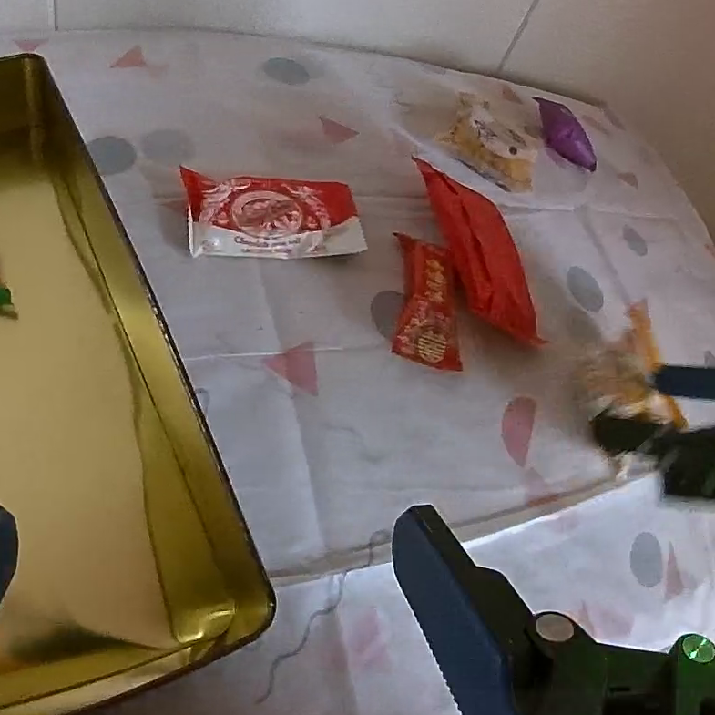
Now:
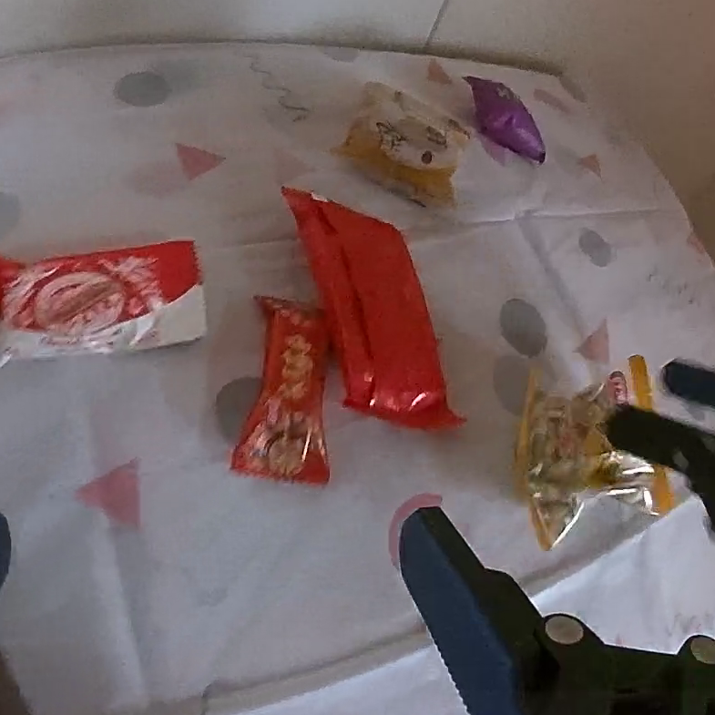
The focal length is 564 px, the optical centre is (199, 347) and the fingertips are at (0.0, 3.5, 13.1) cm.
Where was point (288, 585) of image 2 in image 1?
[434, 451]
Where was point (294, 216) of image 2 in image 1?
[422, 177]
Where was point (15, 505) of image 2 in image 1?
[213, 368]
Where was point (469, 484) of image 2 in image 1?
[555, 396]
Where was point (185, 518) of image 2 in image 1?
[353, 391]
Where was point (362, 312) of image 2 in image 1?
[481, 251]
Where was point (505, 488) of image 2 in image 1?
[579, 405]
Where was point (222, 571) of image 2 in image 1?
[383, 437]
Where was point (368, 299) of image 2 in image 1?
[483, 243]
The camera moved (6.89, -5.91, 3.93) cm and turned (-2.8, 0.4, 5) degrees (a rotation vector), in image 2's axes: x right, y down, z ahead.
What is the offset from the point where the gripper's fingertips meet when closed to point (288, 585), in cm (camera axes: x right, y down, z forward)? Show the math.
In image 1: (434, 451)
Lens distortion: large, but it has little effect on this depth
Without the rotation = (434, 451) rotated by (2.8, -0.4, -5) degrees = (435, 402)
Disparity in y = 402 - 585 = -183 px
Pixels from centre = 402 - 347 = 55 px
Depth = (focal length × move down - pixels from centre × move ahead) / disparity = (564 × (-5.91) - 55 × 3.93) / (-183) = (-3333.24 - 216.15) / (-183) = -3549.39 / (-183) = 19.4 cm
Right of the camera ≈ 3.3 cm
Down from the camera ≈ 8.8 cm
Offset = (right, down, depth) - fingertips = (3.3, 8.8, 19.4) - (0.0, 3.5, 13.1) = (3.3, 5.3, 6.3) cm
Is that point where the fingertips would close? no
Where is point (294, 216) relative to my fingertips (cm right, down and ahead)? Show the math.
In image 1: (422, 177)
Lens distortion: too large to triangulate
Estimated depth ≈ 23.1 cm
Right of the camera ≈ 4.0 cm
Down from the camera ≈ -5.5 cm
Offset = (right, down, depth) - fingertips = (4.0, -5.5, 23.1) - (0.0, 3.5, 13.1) = (4.0, -9.0, 10.0) cm
Is that point where the fingertips would close? no
